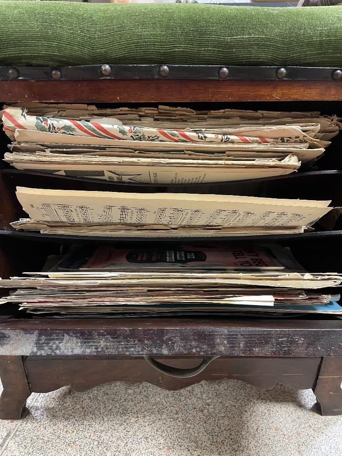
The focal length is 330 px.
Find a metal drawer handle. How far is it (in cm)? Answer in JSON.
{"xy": [179, 370], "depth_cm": 33.2}
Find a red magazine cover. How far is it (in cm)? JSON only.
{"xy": [183, 257], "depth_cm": 39.3}
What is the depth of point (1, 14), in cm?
25.9
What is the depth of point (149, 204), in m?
0.30
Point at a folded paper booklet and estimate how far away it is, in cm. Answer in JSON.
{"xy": [166, 209], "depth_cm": 31.2}
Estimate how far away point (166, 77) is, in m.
0.28
